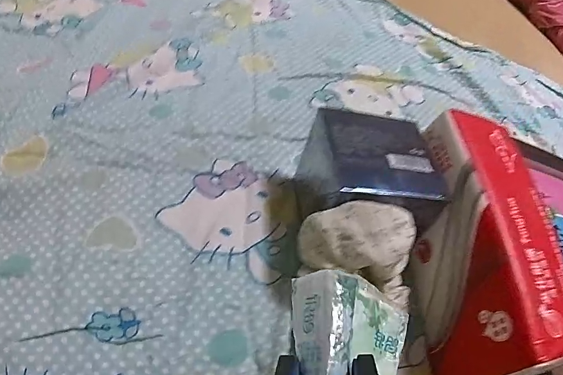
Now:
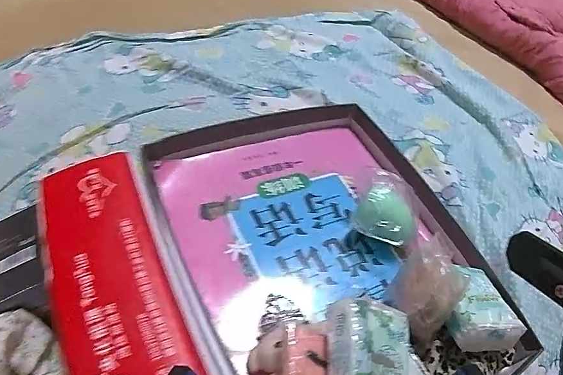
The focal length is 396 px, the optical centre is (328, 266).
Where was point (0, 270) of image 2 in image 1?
[392, 164]
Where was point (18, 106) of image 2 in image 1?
[294, 10]
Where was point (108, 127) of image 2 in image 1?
[403, 83]
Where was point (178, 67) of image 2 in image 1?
[452, 64]
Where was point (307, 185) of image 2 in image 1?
[554, 218]
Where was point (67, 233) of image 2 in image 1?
[494, 174]
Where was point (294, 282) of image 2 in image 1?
hidden
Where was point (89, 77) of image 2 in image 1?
[370, 25]
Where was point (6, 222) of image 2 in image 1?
[383, 120]
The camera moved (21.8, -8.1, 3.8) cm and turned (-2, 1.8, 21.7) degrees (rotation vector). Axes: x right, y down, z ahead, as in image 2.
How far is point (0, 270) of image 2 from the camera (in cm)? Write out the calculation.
Same point in image 1: (392, 164)
Lens distortion: too large to triangulate
Depth by eye ≈ 19.1 cm
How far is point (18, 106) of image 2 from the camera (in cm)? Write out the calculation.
Same point in image 1: (294, 10)
Lens distortion: too large to triangulate
Depth by eye ≈ 34.1 cm
